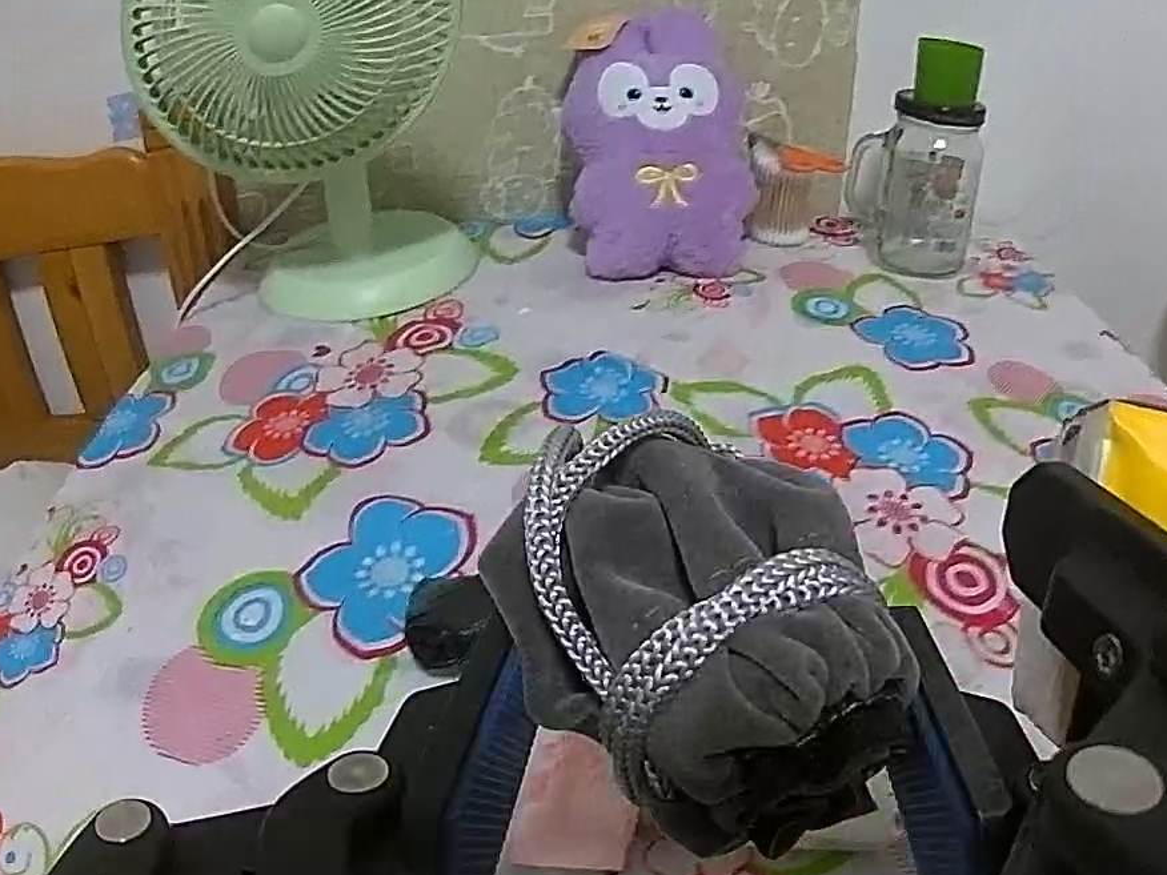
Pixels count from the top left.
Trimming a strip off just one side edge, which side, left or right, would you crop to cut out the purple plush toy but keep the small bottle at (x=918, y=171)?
left
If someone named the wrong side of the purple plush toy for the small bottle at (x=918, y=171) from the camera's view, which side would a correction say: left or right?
right
